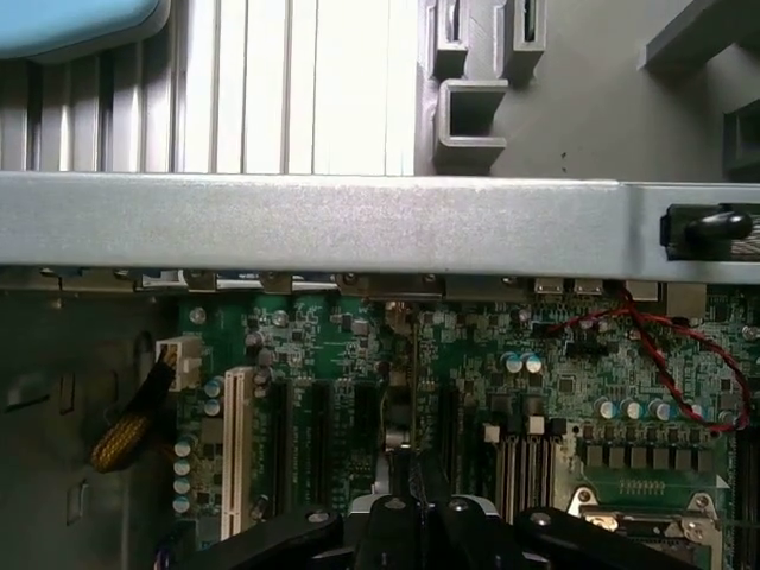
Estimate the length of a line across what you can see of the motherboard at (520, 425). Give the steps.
Real size: about 27.6 cm
Edge pixels: (178, 411), (734, 435)
Apparent size = sqrt((734 - 178)^2 + (435 - 411)^2) = 557 px
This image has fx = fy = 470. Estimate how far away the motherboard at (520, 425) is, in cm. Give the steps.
Depth = focal length * real size / apparent size = 470 * 27.6 / 557 = 23.3 cm
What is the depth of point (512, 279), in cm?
12.0
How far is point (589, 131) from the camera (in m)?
0.240
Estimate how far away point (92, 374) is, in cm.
18.4
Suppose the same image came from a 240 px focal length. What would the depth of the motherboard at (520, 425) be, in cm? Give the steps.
Depth = focal length * real size / apparent size = 240 * 27.6 / 557 = 11.9 cm
